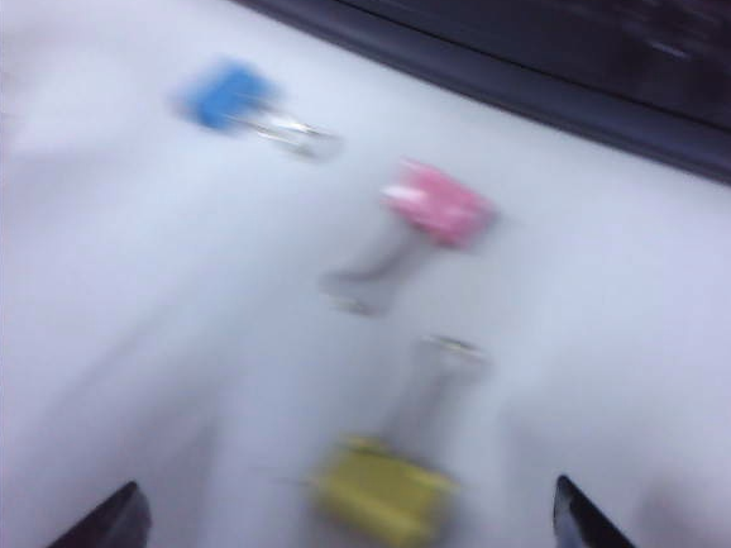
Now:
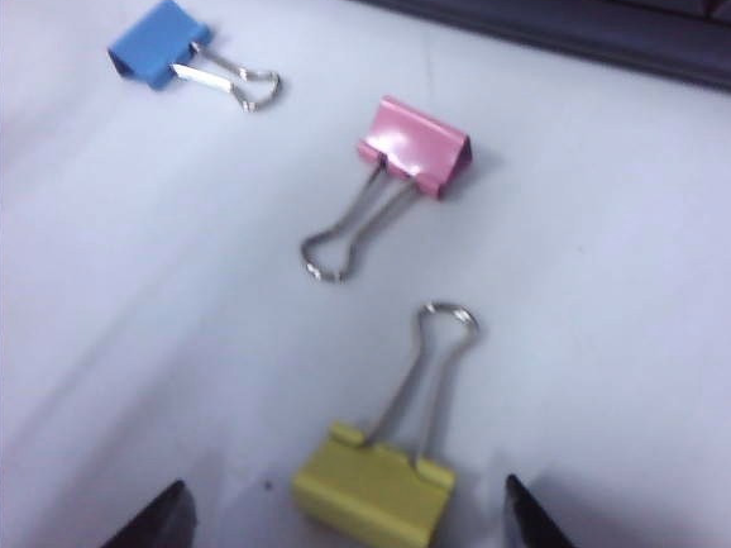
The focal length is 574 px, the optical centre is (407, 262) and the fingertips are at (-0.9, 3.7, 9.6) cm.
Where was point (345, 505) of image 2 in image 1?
[356, 502]
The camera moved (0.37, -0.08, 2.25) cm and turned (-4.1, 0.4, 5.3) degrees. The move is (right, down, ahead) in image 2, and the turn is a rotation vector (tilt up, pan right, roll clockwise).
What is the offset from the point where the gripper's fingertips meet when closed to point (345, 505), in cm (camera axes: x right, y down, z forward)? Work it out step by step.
Same point in image 1: (356, 502)
Lens distortion: small
With the camera's turn undone = (356, 502) rotated by (4.1, -0.4, -5.3) degrees = (373, 459)
Disparity in y = 459 − 505 = -46 px
Pixels from centre = 459 − 262 = 197 px
Depth = (focal length × move down − pixels from centre × move ahead) / disparity = (574 × (-0.08) − 197 × 2.25) / (-46) = (-45.92 − 443.25) / (-46) = -489.17 / (-46) = 10.6 cm
Right of the camera = (x − centre x) × depth / focal length = (345 − 407) × 10.6 / 574 = -1.1 cm
Down from the camera = (y − centre y) × depth / focal length = (505 − 262) × 10.6 / 574 = 4.5 cm
From the fingertips = (right, down, depth) − fingertips = (-1.1, 4.5, 10.6) − (-0.9, 3.7, 9.6) = (-0.2, 0.8, 1.0) cm
If I closed now, would that point be between the fingertips? maybe
